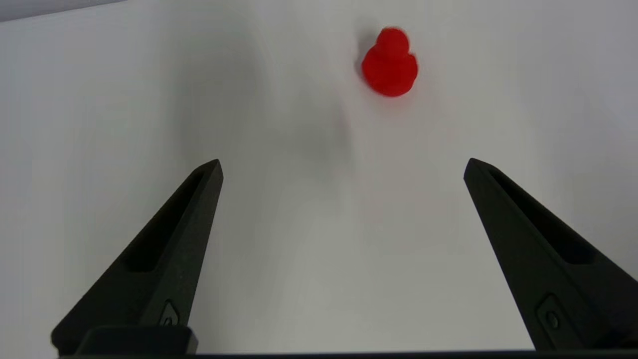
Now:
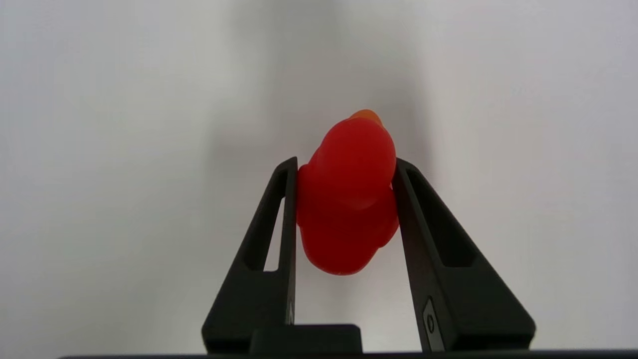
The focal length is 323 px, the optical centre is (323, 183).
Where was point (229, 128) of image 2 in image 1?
[337, 49]
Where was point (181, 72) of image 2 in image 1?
[300, 24]
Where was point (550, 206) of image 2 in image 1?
[523, 57]
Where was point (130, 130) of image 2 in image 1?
[280, 60]
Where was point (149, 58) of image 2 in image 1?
[279, 20]
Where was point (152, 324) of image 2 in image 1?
[326, 157]
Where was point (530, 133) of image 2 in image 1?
[502, 23]
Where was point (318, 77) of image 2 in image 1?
[379, 13]
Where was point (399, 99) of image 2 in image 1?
[427, 18]
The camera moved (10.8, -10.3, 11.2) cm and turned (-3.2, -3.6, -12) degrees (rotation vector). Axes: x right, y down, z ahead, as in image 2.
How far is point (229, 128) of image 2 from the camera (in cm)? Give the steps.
Same point in image 1: (337, 49)
Lens distortion: small
With the camera's turn undone = (337, 49) rotated by (3.2, 3.6, 12) degrees = (388, 35)
Disparity in x = 388 − 229 = 159 px
Pixels from centre = 388 − 323 = 65 px
Depth = (focal length × move right − pixels from centre × move ahead) ÷ disparity = (323 × 10.8 − 65 × 11.2) ÷ 159 = (3488.4 − 728) ÷ 159 = 2760.4 ÷ 159 = 17.4 cm
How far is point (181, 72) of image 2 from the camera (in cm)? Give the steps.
Same point in image 1: (300, 24)
Lens distortion: small
With the camera's turn undone = (300, 24) rotated by (3.2, 3.6, 12) degrees = (356, 2)
Disparity in x = 356 − 181 = 175 px
Pixels from centre = 356 − 323 = 33 px
Depth = (focal length × move right − pixels from centre × move ahead) ÷ disparity = (323 × 10.8 − 33 × 11.2) ÷ 175 = (3488.4 − 369.6) ÷ 175 = 3118.8 ÷ 175 = 17.8 cm
